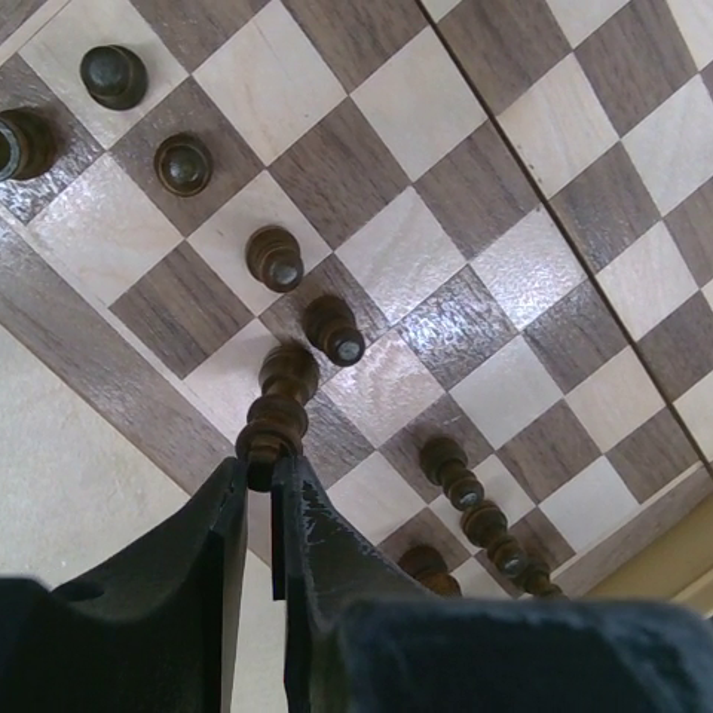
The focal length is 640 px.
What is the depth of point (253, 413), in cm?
16.7
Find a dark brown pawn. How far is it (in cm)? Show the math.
Pixel: (331, 330)
Edge pixels: (310, 344), (355, 321)
Size in pixels = √((355 - 310)² + (344 - 321)²) = 51 px
True size ≈ 1.5 cm
Depth = focal length · true size / size in pixels = 640 · 1.5 / 51 = 18.8 cm
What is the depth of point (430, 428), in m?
0.212
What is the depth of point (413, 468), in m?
0.217
